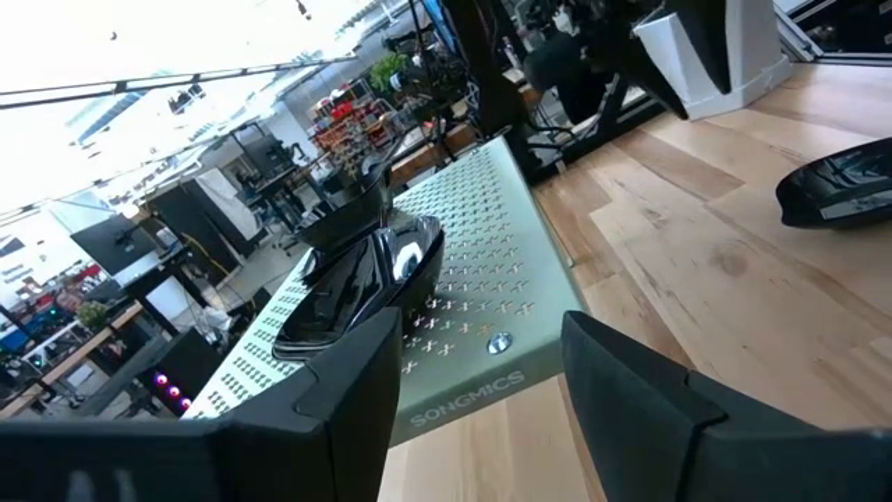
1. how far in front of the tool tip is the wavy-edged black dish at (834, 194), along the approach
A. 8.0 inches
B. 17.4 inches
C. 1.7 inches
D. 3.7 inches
A
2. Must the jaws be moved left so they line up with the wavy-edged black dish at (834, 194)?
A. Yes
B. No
B
